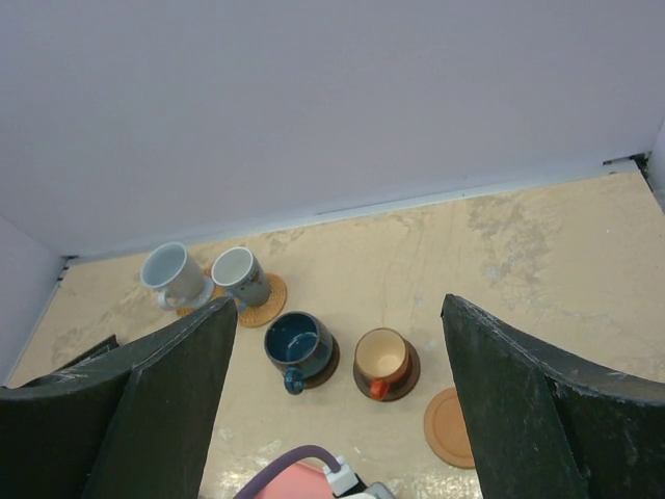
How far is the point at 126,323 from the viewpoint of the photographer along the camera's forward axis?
2.444ft

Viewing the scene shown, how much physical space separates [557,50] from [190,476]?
59.9 cm

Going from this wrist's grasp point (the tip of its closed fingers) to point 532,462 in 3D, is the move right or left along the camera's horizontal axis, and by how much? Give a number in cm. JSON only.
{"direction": "right", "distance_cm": 3.9}

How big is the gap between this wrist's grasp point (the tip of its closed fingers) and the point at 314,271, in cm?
53.1

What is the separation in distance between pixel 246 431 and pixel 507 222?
48.1cm

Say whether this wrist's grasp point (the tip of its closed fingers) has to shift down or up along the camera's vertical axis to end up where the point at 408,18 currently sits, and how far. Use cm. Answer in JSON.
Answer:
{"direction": "up", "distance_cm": 30.4}

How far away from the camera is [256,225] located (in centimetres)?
79.4

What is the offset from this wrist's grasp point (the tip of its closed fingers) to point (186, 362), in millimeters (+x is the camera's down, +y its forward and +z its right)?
(9, -46, -38)

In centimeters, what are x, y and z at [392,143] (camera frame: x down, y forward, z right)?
(-17.5, 64.0, 8.0)

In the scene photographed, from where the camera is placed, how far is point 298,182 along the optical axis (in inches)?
28.21

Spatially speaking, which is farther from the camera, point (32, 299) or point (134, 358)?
point (32, 299)

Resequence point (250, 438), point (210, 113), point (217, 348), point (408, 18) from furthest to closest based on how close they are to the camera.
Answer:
1. point (210, 113)
2. point (250, 438)
3. point (408, 18)
4. point (217, 348)

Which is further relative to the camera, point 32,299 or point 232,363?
point 32,299

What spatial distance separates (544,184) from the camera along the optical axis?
63.8 cm

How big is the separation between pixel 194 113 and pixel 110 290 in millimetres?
422

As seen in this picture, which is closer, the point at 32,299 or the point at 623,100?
the point at 623,100

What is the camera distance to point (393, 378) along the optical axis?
48.2 centimetres

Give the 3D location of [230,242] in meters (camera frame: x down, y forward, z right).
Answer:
(-0.025, 0.785, -0.213)

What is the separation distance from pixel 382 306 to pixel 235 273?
232mm

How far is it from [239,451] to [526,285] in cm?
44.4

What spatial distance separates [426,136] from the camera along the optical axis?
2.053 ft

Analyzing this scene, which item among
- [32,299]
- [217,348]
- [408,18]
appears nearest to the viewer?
[217,348]

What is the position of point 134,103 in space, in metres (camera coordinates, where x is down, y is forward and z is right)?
(-0.228, 0.605, -0.308)

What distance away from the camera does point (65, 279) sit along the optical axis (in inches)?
34.71

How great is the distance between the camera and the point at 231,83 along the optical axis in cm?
57.0

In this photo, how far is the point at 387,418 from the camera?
50.7cm

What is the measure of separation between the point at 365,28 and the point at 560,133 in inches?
13.05
